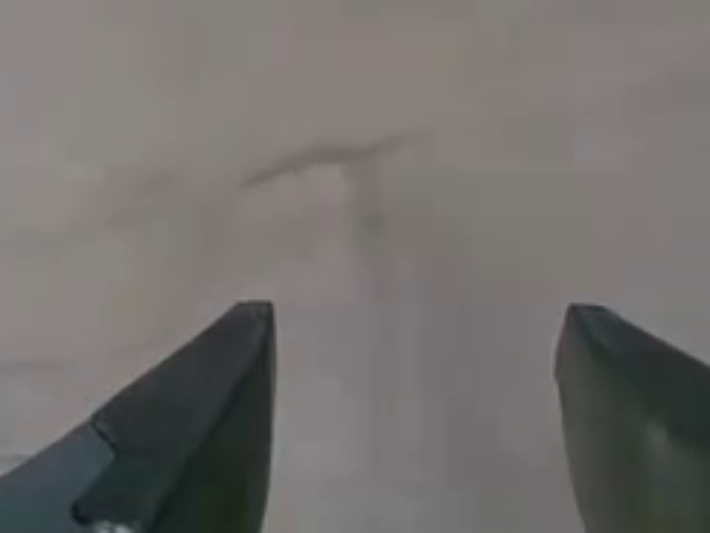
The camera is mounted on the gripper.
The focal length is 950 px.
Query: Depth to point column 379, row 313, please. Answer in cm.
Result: That's 20.8 cm.
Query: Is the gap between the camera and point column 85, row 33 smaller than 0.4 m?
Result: Yes.
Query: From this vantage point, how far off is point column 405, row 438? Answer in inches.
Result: About 8.3 in.
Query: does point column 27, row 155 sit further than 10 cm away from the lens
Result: Yes.
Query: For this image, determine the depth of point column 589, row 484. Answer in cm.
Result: It's 9.7 cm away.
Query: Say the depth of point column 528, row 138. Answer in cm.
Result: It's about 19.2 cm away.
